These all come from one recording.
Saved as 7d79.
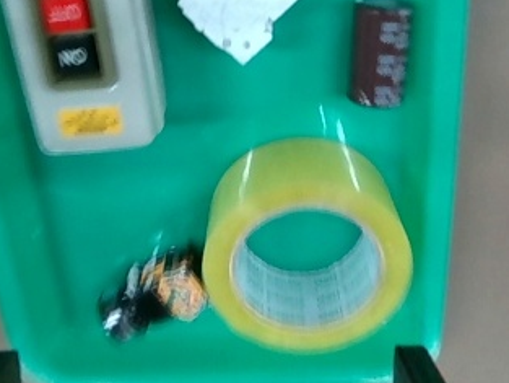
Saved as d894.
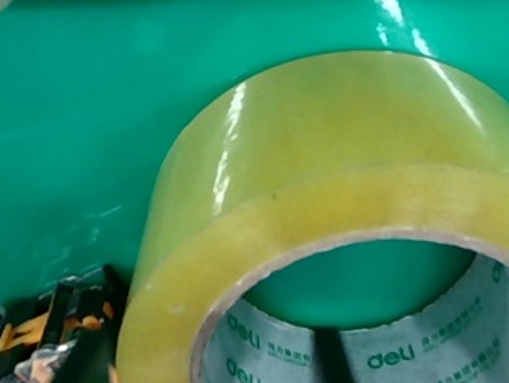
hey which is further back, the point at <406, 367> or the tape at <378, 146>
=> The point at <406, 367>
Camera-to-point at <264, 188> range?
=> 11.3 centimeters
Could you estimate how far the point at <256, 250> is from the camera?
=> 11.8 centimeters
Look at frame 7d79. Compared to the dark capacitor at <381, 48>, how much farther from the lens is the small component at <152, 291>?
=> 7.6 centimeters
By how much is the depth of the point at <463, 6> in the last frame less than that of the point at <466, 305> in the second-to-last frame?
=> 27.4 centimeters
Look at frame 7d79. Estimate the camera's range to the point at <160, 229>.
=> 38.6 centimeters
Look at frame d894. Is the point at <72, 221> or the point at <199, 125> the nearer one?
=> The point at <199, 125>
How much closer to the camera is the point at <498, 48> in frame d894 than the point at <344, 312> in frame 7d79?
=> 21.9 centimeters
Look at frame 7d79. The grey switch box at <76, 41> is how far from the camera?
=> 27.8 centimeters
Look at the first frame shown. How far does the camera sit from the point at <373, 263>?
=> 36.0 centimeters
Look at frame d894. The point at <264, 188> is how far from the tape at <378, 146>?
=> 2.2 centimeters
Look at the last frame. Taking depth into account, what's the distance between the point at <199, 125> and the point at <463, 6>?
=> 6.6 centimeters
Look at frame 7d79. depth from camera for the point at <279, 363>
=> 41.6 centimeters
